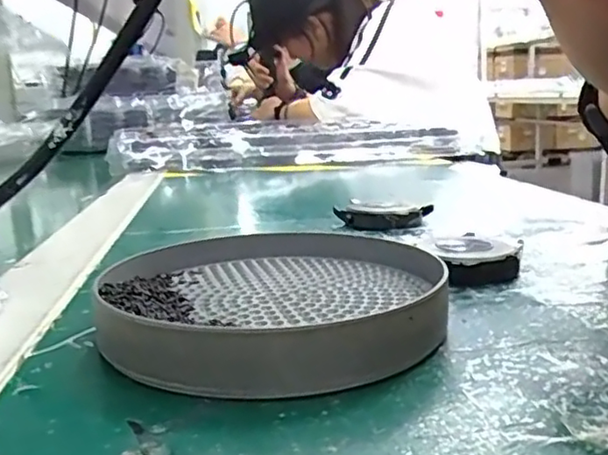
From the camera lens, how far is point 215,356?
0.16 meters

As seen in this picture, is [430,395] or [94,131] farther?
[94,131]

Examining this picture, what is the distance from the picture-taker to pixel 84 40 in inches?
91.12

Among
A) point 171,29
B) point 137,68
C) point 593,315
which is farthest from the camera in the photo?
point 171,29

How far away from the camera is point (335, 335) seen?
161 mm

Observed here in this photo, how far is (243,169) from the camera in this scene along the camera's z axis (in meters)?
0.69

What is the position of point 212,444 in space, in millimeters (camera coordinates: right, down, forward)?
(-21, 49, 143)

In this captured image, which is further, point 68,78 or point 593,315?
point 68,78

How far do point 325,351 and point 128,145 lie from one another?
59.4 centimetres

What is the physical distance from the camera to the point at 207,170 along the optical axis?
696 millimetres

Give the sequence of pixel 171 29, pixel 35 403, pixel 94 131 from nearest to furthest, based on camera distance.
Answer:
pixel 35 403 → pixel 94 131 → pixel 171 29

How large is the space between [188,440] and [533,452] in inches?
2.99

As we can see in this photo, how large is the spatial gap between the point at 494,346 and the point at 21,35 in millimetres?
940

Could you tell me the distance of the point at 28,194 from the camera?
0.92 meters

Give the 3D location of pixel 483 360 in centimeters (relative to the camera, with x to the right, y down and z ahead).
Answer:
(5.1, 3.8, 18.1)

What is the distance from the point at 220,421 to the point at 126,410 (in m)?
0.03

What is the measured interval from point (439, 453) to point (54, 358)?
12.2 cm

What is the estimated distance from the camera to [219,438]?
0.475 ft

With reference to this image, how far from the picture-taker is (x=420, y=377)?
173 millimetres

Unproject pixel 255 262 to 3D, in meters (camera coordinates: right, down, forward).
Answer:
(-0.021, 0.015, 0.268)

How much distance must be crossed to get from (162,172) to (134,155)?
57 mm

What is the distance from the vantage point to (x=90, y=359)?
0.649ft

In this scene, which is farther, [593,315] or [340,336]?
[593,315]
